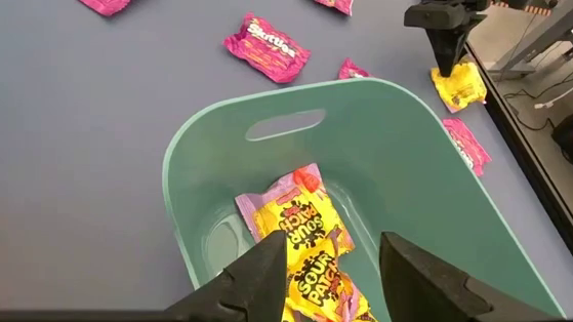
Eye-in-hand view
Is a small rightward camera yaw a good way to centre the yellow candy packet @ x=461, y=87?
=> yes
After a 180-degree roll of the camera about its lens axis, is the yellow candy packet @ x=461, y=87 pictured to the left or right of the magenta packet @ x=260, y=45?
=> left
